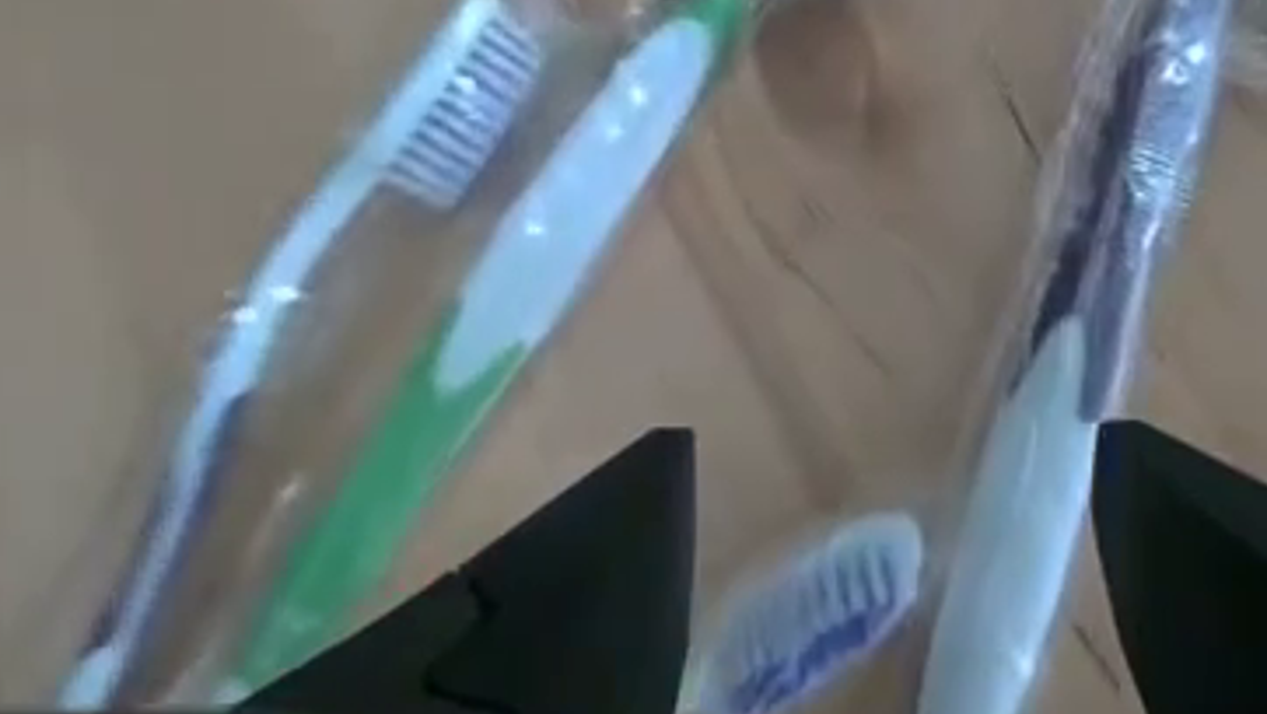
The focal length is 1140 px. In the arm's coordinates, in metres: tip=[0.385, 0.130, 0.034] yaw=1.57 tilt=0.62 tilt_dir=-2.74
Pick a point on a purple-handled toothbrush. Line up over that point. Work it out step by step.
Purple-handled toothbrush: at (1055, 355)
Spot straight below the gripper: (964, 468)
Offset right in the picture ~ 0.012 m
Offset up in the picture ~ 0.014 m
Picture right, in the arm's axes = (cos(yaw), sin(yaw)) = (cos(1.57), sin(1.57)) = (0.001, 1.000)
Picture up, in the arm's axes = (-sin(yaw), cos(yaw)) = (-1.000, 0.001)
Move = offset right * picture right + offset up * picture up = 0.012 * (0.001, 1.000) + 0.014 * (-1.000, 0.001) = (-0.014, 0.012) m
New position = tip + move = (0.385, 0.130) + (-0.014, 0.012) = (0.371, 0.142) m
Length of the move = sqrt((-0.014)**2 + 0.012**2) = 0.018 m
Lined up before the move (within 0.02 m)? 0.018 < 0.02, so yes
